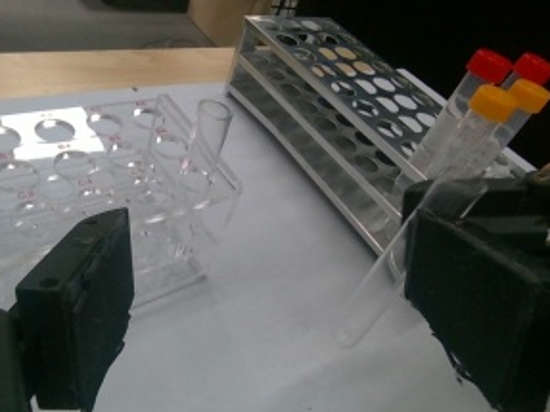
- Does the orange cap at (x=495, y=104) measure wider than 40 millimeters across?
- no
